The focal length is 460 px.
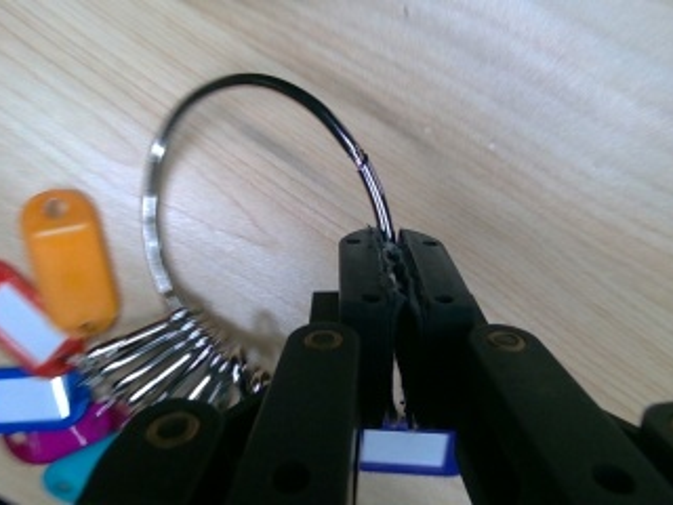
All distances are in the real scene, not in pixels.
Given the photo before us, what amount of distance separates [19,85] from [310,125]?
90 mm

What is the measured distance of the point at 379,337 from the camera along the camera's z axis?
0.08 metres

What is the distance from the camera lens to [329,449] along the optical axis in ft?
0.17

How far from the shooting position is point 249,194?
0.14m

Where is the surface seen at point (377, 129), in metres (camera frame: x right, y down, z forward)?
(0.013, -0.037, 0.139)

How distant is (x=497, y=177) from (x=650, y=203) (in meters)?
0.05

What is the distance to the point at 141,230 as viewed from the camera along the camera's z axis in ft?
0.49

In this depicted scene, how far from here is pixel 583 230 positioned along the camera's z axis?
14.1cm

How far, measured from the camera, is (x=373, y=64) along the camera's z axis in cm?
13.5

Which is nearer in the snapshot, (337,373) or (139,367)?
(337,373)

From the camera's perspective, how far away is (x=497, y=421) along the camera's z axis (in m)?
0.06

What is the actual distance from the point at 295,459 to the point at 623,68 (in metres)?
0.14

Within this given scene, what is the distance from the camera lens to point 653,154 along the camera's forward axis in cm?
13.6

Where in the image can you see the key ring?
[253, 158]

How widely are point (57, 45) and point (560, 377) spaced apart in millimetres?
160

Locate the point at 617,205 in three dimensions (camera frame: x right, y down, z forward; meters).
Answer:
(0.087, -0.015, 0.139)
